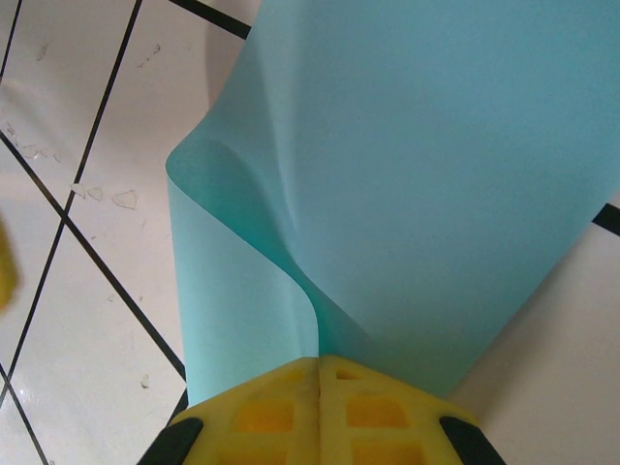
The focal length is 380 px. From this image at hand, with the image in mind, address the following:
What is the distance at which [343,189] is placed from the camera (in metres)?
0.093

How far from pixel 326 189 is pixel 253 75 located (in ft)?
0.139

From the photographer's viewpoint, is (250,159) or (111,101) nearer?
(250,159)

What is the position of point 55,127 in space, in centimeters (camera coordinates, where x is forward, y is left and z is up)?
(17.1, 11.5, 4.9)

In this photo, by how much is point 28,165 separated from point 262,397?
184 millimetres

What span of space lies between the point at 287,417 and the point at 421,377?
0.102ft

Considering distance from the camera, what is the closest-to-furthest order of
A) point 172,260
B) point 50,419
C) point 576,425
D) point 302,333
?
point 576,425 → point 302,333 → point 172,260 → point 50,419

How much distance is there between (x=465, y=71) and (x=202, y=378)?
0.351 ft

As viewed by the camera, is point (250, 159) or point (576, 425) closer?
point (576, 425)

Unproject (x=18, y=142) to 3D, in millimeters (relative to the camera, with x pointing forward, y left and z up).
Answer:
(191, 147, 47)

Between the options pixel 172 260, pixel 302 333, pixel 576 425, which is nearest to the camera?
pixel 576 425

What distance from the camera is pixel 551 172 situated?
70 millimetres

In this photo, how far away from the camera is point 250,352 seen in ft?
0.340

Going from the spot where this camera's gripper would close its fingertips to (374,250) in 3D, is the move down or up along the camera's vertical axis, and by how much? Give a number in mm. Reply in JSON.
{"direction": "up", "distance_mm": 31}

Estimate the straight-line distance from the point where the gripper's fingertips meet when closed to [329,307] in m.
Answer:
0.017

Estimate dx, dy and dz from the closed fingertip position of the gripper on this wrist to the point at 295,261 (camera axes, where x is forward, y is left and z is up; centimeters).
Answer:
(0.6, 0.6, 2.8)

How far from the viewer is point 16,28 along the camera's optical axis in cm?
19.3

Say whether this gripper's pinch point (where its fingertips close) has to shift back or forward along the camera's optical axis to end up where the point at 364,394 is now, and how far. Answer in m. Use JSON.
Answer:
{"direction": "back", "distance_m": 0.022}

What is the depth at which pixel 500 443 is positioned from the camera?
0.075 meters

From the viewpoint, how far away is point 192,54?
4.84 inches

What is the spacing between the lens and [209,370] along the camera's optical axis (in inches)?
4.46

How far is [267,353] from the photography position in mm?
101

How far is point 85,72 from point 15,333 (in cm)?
13.4

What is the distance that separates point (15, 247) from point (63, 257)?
0.162 feet

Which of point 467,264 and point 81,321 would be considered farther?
point 81,321

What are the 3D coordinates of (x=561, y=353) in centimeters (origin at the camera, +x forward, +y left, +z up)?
(6.9, -4.6, -2.1)

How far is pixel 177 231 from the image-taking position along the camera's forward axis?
12.5 cm
